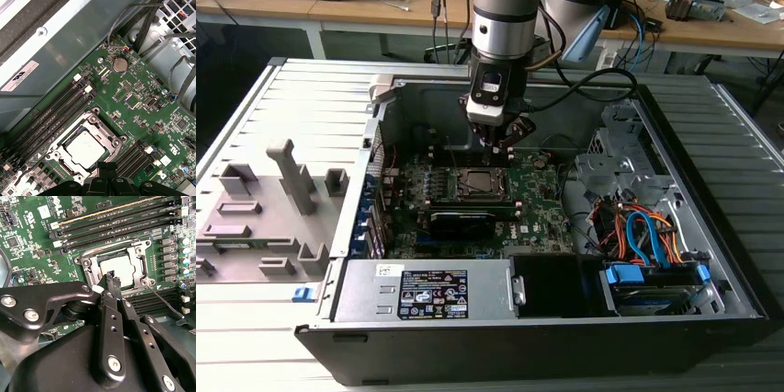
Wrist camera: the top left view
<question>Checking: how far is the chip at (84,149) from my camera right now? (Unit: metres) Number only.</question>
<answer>0.22</answer>
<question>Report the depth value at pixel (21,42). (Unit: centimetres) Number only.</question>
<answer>7</answer>
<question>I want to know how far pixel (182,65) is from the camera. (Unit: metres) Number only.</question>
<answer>0.24</answer>
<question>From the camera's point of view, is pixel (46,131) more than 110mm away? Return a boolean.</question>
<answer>true</answer>
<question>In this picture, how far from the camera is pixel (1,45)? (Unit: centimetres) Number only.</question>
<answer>7</answer>
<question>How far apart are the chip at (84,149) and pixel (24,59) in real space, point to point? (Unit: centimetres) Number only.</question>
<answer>17</answer>
